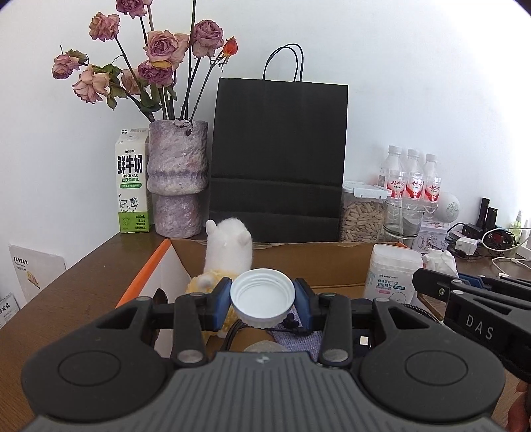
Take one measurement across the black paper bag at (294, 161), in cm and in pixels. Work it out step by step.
True size ≈ 24.7 cm
Opposite edges: (212, 156), (343, 165)
Size in the image = √((343 − 212)² + (165 − 156)²) = 131 px
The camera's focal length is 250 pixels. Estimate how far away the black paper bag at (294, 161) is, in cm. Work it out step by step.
Depth = focal length × true size / size in the image = 250 × 24.7 / 131 = 47.1 cm
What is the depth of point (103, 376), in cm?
4.3
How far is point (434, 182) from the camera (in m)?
0.52
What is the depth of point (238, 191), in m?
0.46
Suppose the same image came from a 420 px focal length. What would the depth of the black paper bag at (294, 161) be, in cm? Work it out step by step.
Depth = focal length × true size / size in the image = 420 × 24.7 / 131 = 79.2 cm
